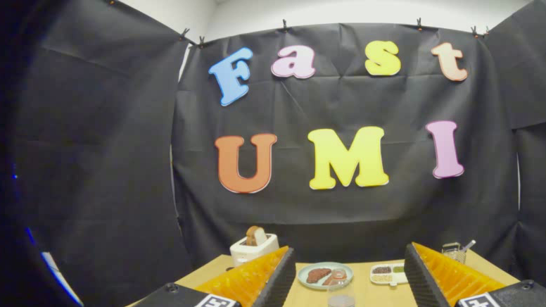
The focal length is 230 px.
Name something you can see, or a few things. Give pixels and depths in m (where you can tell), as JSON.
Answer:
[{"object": "small rectangular tray", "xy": [389, 273], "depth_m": 0.624}, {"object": "round plate", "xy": [324, 275], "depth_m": 0.697}, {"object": "glass", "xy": [453, 251]}, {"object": "white toaster", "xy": [251, 253], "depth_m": 0.694}]

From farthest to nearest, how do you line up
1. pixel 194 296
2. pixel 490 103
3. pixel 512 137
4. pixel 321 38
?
pixel 321 38 > pixel 490 103 > pixel 512 137 > pixel 194 296

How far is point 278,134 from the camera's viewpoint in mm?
1082

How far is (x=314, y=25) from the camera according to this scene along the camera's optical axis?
1164 millimetres

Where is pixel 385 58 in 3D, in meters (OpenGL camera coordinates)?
(0.547, 0.585, -1.008)

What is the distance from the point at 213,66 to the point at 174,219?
3.211 feet

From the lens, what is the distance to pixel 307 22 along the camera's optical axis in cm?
122.4

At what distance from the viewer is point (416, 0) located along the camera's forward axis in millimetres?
1048

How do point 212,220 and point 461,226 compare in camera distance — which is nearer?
point 461,226

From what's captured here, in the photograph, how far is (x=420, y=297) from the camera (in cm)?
7.8

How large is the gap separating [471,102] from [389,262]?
38.38 inches

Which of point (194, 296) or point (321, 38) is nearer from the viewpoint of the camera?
point (194, 296)

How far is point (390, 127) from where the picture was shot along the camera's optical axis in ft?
3.064

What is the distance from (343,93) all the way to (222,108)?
0.626 metres

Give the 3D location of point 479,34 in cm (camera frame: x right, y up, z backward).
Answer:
(121.4, 95.3, -83.7)

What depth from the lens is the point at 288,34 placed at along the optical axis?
1.206 m

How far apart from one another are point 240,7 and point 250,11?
16.8 centimetres

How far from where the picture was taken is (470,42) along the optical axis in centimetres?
84.6
